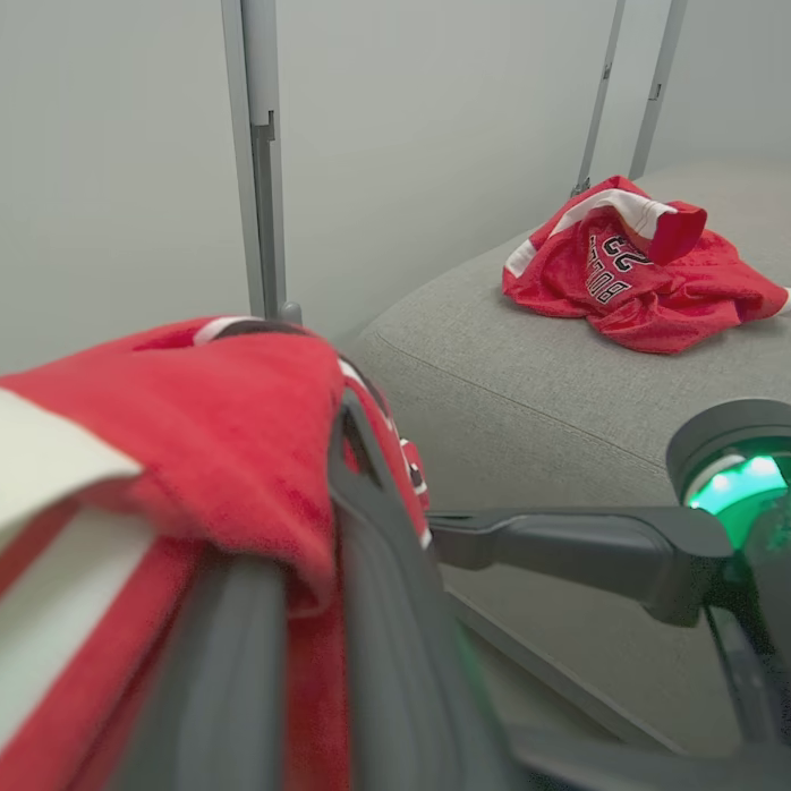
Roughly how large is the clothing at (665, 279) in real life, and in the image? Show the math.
Actual size ≈ 19.0 cm
Edges: (539, 227), (759, 318)
Size in the image = √((759 - 539)² + (318 - 227)²) = 238 px
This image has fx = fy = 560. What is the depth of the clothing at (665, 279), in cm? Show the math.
Distance from the camera = focal length · actual size / size in the image = 560 · 19.0 / 238 = 44.7 cm
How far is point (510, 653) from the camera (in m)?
0.521
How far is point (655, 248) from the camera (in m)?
0.433
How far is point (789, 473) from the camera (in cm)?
13.1
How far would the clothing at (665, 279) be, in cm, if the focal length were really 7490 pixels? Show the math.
Distance from the camera = focal length · actual size / size in the image = 7490 · 19.0 / 238 = 597.9 cm
